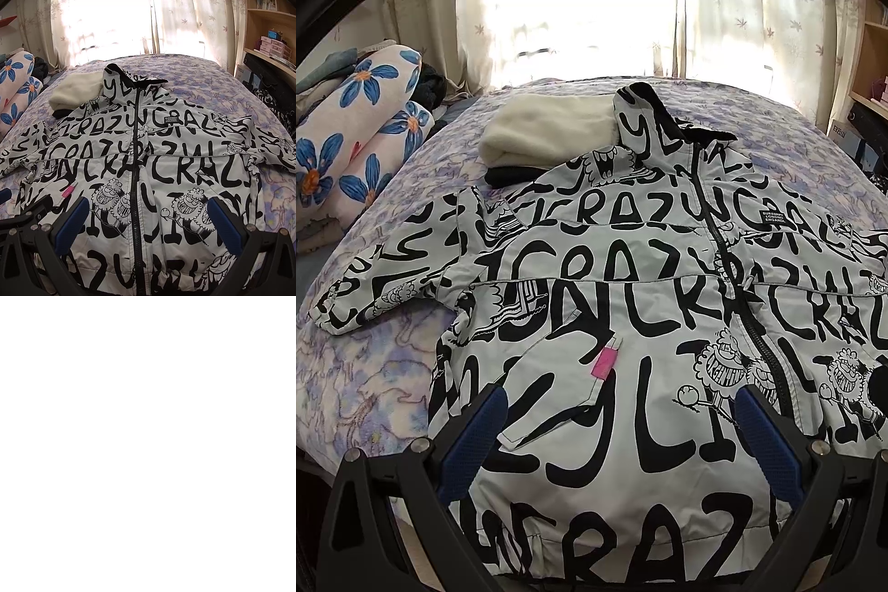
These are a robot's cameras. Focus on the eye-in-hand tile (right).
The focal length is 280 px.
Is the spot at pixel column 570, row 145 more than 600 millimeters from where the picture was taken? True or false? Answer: False
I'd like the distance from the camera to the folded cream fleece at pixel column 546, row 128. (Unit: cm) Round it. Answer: The camera is 47 centimeters from the folded cream fleece at pixel column 546, row 128.
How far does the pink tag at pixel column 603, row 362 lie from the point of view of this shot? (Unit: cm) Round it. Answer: About 25 centimeters.
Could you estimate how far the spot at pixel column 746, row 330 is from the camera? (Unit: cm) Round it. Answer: Close to 27 centimeters.
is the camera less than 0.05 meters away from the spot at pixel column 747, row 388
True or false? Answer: False
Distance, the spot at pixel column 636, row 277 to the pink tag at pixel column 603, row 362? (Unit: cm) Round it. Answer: Straight line: 12 centimeters.
